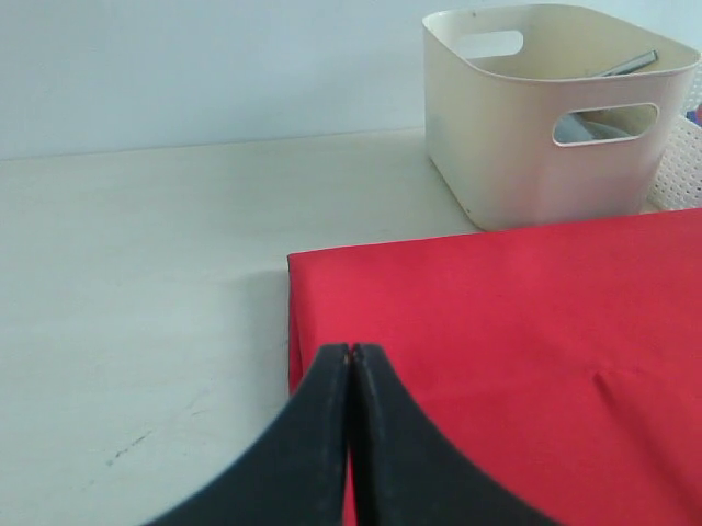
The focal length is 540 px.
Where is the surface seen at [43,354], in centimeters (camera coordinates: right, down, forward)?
(-21.2, 8.0, 37.8)

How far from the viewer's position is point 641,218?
1.478ft

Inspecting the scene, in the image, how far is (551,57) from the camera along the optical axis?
59.2cm

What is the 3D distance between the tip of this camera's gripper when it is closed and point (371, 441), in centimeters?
4.1

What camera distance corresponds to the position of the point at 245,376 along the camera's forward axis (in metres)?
0.353

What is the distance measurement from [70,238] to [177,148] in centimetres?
19.8

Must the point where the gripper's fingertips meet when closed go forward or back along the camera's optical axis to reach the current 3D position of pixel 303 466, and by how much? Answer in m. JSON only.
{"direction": "back", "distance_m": 0.049}

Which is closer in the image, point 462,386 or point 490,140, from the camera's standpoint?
point 462,386

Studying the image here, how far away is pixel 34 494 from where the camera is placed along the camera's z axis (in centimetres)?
29.1

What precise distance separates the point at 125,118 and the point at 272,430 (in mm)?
635

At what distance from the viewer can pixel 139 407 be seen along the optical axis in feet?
1.104

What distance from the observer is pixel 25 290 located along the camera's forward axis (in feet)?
1.439

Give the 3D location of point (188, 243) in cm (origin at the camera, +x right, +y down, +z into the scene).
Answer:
(-14.4, 0.5, 48.4)

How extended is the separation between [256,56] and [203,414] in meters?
0.422

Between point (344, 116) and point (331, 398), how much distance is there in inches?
23.68

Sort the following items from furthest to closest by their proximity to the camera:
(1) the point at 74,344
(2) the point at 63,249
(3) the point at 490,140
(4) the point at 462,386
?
(2) the point at 63,249, (3) the point at 490,140, (1) the point at 74,344, (4) the point at 462,386

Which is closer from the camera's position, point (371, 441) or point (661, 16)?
point (371, 441)

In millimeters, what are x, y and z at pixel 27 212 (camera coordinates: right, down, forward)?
(-321, -27, 545)

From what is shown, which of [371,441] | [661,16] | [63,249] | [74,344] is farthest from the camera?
[661,16]

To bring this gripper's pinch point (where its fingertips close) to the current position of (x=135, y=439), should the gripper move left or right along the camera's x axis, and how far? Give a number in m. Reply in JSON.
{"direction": "left", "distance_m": 0.126}

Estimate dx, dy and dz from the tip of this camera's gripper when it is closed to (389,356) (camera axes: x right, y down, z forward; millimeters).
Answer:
(25, 44, 228)

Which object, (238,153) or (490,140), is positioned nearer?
(490,140)

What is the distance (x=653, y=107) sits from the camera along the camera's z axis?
409 mm

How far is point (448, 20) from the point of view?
56.7 cm

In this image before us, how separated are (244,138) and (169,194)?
0.142 m

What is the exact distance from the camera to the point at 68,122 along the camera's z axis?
63.3 cm

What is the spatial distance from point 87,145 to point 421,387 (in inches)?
20.54
